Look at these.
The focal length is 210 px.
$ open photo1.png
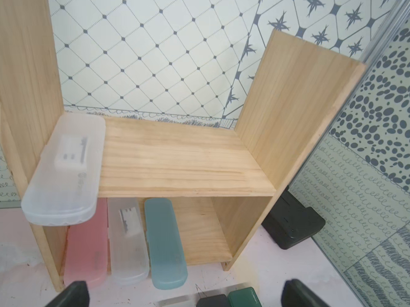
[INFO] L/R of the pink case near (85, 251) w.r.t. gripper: left
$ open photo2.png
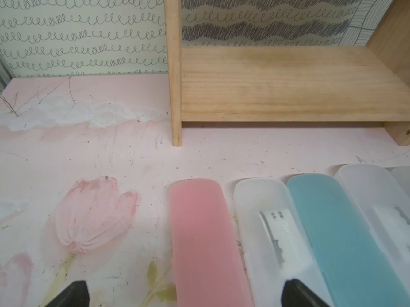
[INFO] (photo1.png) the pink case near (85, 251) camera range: 41.4 cm
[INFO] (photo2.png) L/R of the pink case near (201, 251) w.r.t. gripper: right
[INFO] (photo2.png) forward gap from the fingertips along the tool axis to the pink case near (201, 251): 11.9 cm
